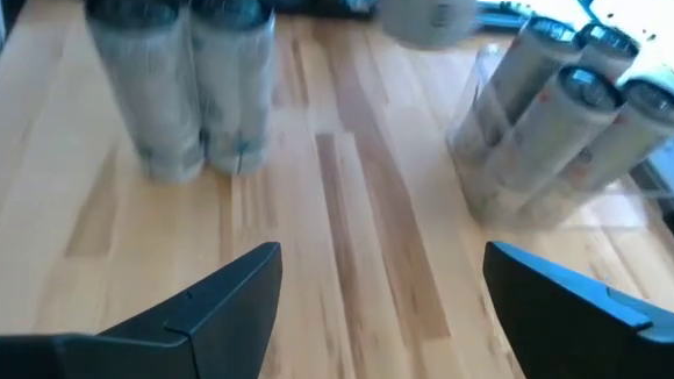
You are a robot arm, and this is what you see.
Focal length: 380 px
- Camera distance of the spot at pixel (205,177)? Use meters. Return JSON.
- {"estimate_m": 0.361}
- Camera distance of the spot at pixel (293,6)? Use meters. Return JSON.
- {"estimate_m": 0.529}
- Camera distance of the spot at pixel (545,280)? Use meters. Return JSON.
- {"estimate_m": 0.077}
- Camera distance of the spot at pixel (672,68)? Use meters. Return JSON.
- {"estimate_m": 2.436}
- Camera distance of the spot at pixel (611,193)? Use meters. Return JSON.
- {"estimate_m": 0.447}
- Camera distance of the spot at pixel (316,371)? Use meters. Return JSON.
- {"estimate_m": 0.281}
